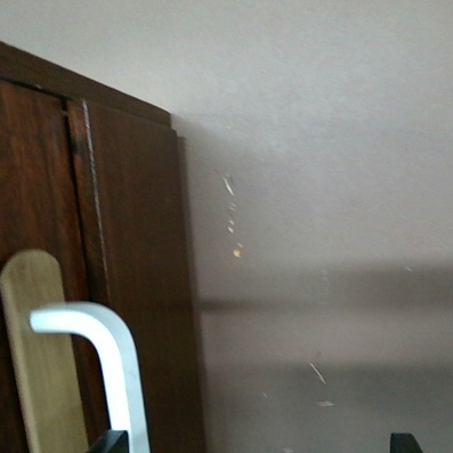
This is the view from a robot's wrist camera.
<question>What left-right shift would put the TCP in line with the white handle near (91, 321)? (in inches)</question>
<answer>2.3 in to the left to line up with the white handle near (91, 321).</answer>
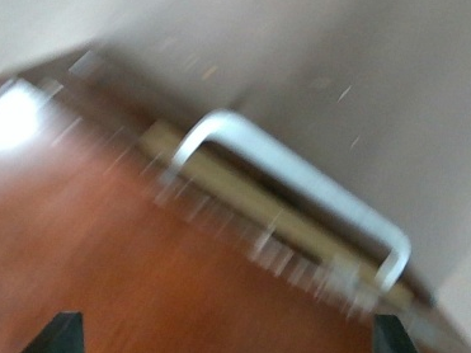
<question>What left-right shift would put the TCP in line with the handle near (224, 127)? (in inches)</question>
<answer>0.4 in to the left to line up with the handle near (224, 127).</answer>
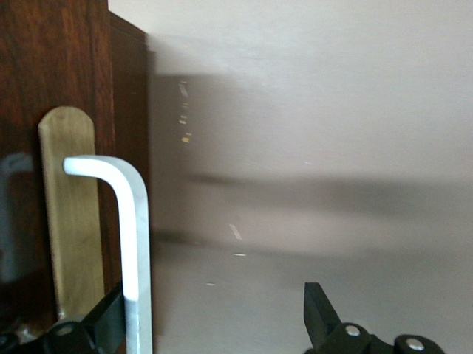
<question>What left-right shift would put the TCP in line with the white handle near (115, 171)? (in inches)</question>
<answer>1.7 in to the left to line up with the white handle near (115, 171).</answer>
